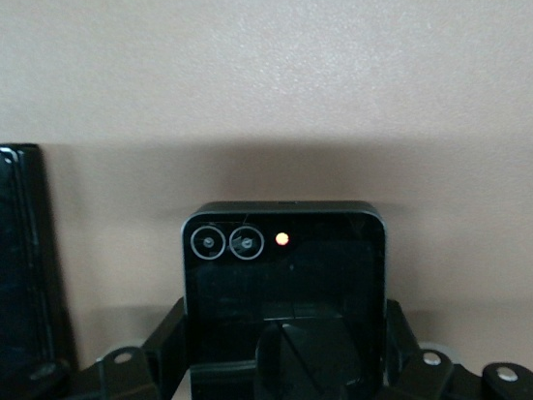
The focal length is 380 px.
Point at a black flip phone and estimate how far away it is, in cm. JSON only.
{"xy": [284, 276], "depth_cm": 12.8}
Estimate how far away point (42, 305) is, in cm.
13.7
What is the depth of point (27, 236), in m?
0.133
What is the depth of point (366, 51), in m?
0.133
